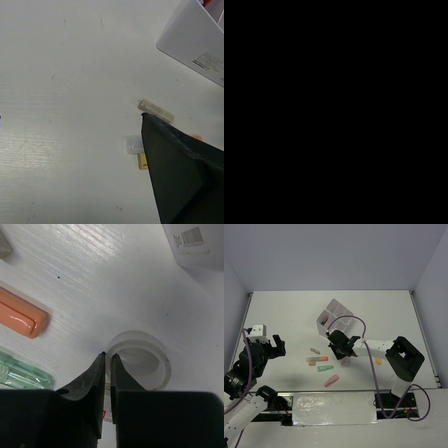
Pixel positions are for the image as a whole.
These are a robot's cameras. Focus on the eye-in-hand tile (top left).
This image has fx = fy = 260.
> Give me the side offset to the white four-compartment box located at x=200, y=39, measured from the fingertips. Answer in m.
It's 0.180 m to the right.
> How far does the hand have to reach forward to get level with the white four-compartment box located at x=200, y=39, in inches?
The white four-compartment box located at x=200, y=39: 8.5 in.
